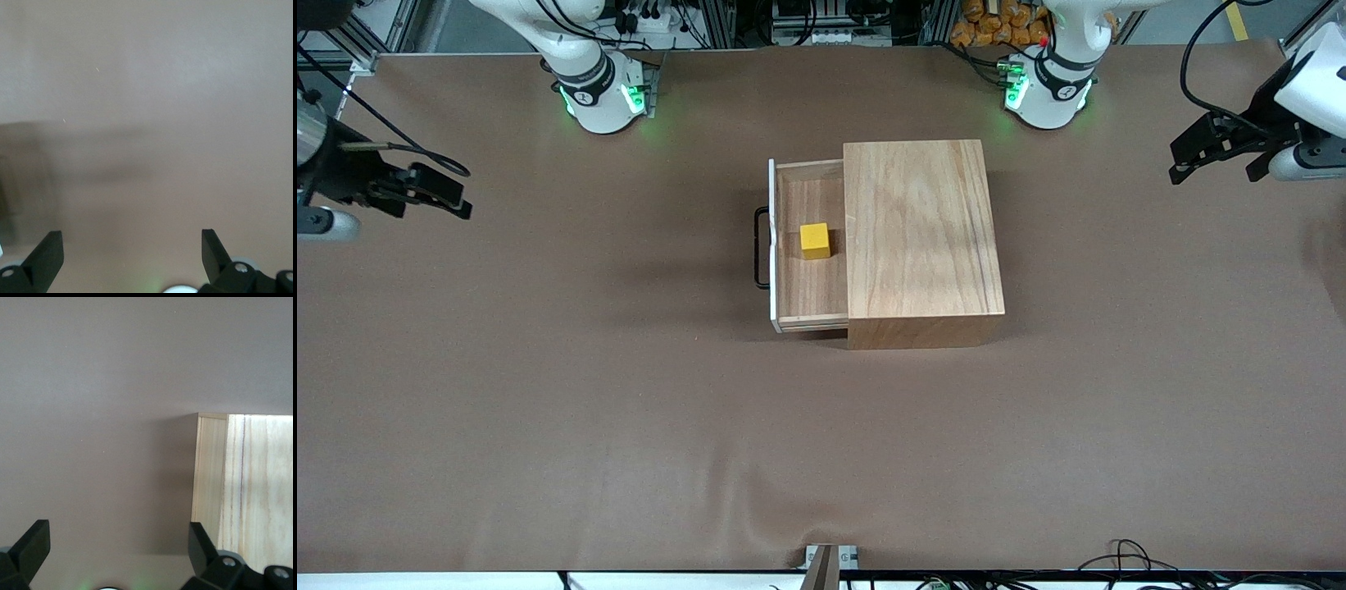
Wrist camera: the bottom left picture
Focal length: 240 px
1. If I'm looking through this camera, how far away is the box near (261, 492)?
I'd say 0.445 meters.
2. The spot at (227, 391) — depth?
Approximately 0.629 meters.
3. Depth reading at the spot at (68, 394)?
0.613 meters, roughly.
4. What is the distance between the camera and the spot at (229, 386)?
I'd estimate 0.627 meters.
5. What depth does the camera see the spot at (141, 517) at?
Somewhere near 0.666 meters.
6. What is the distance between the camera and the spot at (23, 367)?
Estimated at 0.600 meters.
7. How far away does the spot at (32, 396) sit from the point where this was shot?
Maybe 0.610 meters.
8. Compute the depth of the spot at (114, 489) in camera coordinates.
Roughly 0.653 meters.
